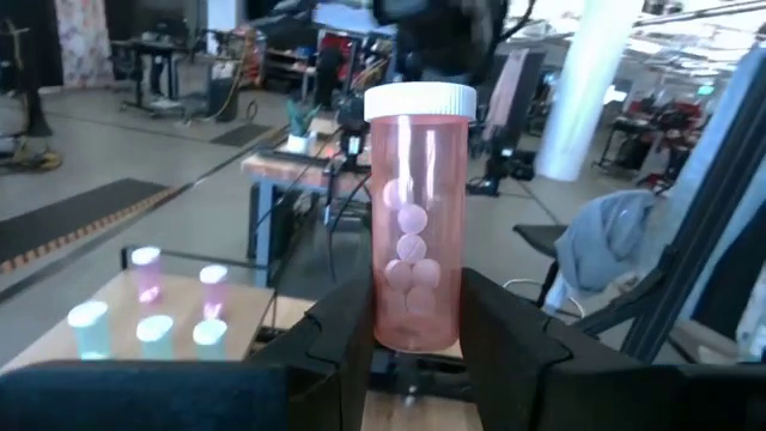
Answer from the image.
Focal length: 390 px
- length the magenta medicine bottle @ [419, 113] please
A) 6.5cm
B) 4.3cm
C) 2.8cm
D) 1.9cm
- A
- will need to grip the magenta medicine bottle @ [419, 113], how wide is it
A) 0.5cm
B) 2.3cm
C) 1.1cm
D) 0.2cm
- B
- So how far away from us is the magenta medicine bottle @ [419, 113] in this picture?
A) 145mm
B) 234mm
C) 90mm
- C
